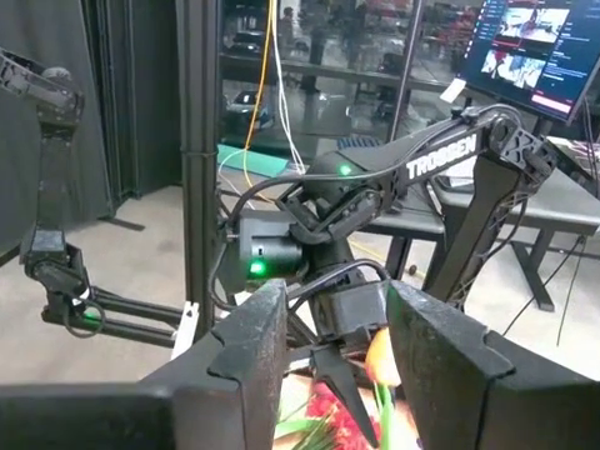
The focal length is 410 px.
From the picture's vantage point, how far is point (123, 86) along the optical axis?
7.754ft

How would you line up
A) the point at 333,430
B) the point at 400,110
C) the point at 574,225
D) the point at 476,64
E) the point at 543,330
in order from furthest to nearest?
the point at 400,110
the point at 543,330
the point at 476,64
the point at 574,225
the point at 333,430

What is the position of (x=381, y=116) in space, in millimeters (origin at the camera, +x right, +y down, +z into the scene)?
(702, -927, 3452)

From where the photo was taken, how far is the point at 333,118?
11.532 ft

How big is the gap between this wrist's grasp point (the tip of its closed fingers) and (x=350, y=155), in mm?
311

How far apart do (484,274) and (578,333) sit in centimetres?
55.9

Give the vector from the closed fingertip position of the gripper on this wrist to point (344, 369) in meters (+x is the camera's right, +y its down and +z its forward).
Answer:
(0.027, 0.108, 0.244)

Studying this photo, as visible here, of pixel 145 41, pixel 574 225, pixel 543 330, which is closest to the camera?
pixel 574 225

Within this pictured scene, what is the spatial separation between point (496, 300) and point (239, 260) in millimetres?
2222

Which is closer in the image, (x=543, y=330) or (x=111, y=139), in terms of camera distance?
(x=543, y=330)

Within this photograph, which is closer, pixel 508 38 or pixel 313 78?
pixel 508 38

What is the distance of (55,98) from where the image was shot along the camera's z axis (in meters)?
0.51

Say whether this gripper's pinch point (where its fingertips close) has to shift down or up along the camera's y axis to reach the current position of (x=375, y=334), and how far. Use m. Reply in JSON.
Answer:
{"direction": "down", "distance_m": 0.081}

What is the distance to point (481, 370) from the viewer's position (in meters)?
0.06

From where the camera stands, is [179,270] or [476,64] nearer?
[476,64]

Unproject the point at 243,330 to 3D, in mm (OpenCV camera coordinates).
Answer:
(-11, 20, 75)

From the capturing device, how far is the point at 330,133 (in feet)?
11.64

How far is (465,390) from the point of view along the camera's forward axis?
0.07 meters

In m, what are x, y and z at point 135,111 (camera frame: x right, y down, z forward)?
(-1.018, -0.702, 2.505)

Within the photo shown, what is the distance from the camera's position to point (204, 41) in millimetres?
437

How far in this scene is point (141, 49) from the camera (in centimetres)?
238.4

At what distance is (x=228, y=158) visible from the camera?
11.379 feet

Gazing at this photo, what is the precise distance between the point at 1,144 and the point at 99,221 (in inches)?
28.67

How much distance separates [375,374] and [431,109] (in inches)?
130.79

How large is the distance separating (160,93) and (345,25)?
1589mm

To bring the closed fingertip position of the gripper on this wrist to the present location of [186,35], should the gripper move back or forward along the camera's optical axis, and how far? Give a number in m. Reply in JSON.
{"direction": "forward", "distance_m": 0.325}

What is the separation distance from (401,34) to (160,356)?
2.91 meters
